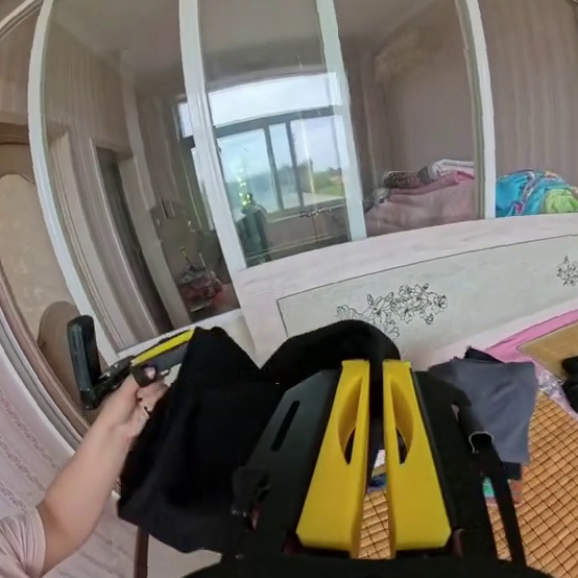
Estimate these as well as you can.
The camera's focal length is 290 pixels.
Operator: Does point [538, 203] or point [507, 441] sit farther from the camera?
Options: point [538, 203] | point [507, 441]
Robot: point [538, 203]
Operator: Determine the distance from point [282, 175] to point [507, 441].
Options: 62.0in | 18.0in | 33.5in | 9.7in
Robot: 33.5in
Operator: Check whether the distance from the camera to point [142, 193] exceeds 70in.
Options: No | Yes
Robot: No
Operator: Point [500, 178] — depth?
Options: 34.4in | 64.1in
Robot: 34.4in
Operator: From where this photo was taken, how far away is point [526, 536]?
Options: 4.4in | 7.2in | 11.7in
Robot: 11.7in
